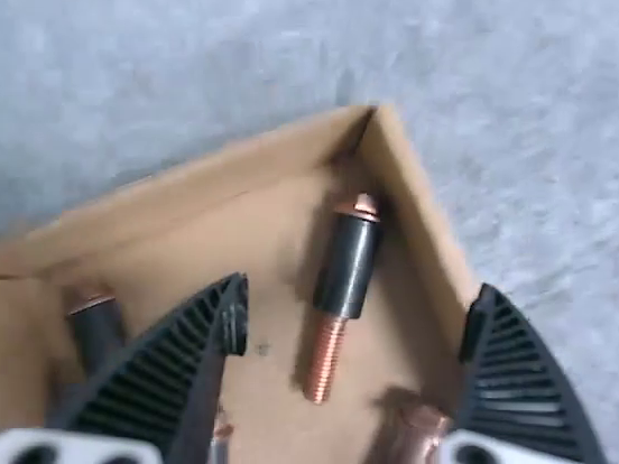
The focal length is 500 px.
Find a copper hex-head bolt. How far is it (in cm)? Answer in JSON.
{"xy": [345, 276], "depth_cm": 18.0}
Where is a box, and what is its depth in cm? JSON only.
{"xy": [246, 209], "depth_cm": 20.5}
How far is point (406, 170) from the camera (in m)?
0.161
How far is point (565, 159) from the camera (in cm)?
19.6
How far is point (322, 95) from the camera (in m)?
0.212
